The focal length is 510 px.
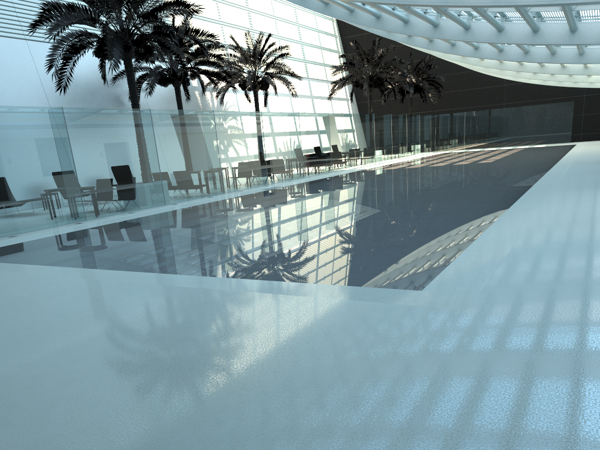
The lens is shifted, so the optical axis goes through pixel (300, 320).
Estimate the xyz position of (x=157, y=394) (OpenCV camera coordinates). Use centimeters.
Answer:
(-88, 46, 316)

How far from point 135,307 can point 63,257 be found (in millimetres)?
4071

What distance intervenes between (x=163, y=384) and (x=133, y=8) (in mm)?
14153

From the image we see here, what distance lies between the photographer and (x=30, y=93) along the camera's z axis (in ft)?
59.7

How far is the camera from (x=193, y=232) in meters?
9.75

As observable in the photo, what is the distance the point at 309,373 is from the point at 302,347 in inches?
17.7

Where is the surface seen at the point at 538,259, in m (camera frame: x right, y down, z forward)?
(2.60, -0.66, 5.59)

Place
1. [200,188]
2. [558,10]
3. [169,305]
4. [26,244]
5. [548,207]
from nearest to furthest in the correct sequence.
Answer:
[169,305], [548,207], [26,244], [558,10], [200,188]

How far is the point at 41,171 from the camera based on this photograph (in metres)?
11.6

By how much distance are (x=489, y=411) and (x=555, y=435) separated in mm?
340

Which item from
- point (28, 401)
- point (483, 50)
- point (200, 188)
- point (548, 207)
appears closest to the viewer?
point (28, 401)

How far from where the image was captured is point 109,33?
13.3 m

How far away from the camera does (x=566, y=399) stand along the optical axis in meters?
2.72

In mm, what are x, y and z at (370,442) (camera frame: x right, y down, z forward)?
(340, 595, 2477)

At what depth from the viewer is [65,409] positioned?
3.07 meters

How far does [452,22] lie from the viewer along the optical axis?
15.3m

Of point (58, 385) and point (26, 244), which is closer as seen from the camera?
point (58, 385)

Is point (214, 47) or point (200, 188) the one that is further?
point (214, 47)

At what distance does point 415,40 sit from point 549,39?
846cm

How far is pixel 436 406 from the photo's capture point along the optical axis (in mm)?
2752

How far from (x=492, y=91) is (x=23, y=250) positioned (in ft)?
122

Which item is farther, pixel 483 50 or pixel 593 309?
pixel 483 50

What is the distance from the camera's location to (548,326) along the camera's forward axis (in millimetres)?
3721
